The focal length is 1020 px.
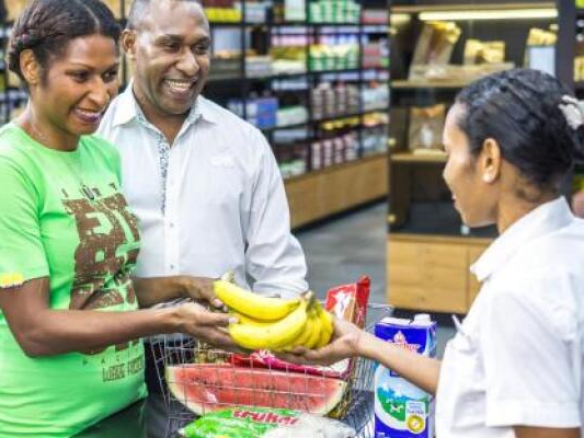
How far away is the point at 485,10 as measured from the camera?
6122mm

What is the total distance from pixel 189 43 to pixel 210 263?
542mm

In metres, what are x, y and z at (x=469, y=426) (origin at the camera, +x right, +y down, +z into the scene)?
(0.27, 0.31, 1.54)

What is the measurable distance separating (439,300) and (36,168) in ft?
15.5

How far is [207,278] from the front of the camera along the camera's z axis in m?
2.31

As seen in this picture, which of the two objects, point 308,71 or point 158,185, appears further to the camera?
point 308,71

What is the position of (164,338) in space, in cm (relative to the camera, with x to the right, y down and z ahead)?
(-27, 26, 217)

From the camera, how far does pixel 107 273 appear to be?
2019mm

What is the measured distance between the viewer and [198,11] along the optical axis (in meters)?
2.51

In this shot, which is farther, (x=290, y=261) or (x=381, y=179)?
(x=381, y=179)

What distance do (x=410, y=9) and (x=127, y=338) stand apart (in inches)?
188

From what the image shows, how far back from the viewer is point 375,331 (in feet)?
6.61

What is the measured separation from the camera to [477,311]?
1.52 m

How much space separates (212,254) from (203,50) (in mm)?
506

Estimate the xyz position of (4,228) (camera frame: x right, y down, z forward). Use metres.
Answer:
(-0.52, 0.02, 1.83)

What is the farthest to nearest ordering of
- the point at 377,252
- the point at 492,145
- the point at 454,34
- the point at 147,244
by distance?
the point at 377,252, the point at 454,34, the point at 147,244, the point at 492,145

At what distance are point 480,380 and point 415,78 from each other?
16.3ft

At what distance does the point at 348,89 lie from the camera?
1090 cm

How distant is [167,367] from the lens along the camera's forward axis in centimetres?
204

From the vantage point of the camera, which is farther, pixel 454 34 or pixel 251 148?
pixel 454 34

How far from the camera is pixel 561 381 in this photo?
1443mm

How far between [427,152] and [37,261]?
475 centimetres

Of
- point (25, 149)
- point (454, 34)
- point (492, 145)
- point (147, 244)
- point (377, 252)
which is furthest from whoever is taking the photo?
point (377, 252)
